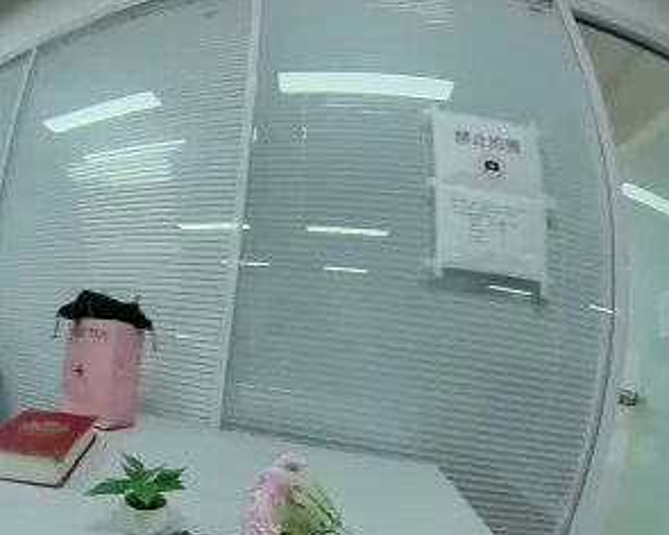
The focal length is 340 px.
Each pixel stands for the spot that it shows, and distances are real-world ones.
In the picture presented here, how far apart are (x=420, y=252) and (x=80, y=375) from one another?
977 millimetres

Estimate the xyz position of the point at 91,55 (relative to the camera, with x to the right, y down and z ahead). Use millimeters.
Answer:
(-937, -1027, 1230)

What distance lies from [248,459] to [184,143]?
3.279 feet

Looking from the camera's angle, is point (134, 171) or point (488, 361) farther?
point (134, 171)

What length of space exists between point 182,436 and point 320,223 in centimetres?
70.9

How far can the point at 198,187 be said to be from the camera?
41.42 inches

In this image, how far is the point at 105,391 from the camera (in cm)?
65.1

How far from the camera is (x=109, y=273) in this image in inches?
38.53

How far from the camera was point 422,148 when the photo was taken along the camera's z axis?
1106mm

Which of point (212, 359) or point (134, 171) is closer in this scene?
point (212, 359)

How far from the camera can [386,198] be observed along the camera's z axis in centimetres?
106.6

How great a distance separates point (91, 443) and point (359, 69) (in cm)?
134.5

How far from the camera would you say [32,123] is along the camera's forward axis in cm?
115.0

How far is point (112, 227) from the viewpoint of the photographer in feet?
3.335

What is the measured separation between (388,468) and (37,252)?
1402 mm

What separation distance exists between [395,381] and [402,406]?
70mm

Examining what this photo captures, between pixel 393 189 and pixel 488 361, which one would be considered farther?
pixel 393 189

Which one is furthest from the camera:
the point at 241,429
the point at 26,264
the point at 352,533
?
the point at 26,264

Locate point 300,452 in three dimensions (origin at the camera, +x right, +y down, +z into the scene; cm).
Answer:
(-5.9, 45.2, 78.5)

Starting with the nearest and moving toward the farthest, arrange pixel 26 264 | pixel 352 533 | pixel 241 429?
pixel 352 533
pixel 241 429
pixel 26 264

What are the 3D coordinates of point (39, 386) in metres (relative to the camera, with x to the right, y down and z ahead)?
(-1.045, 0.392, 0.872)

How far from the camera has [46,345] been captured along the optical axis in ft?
2.989

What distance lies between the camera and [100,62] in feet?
3.981
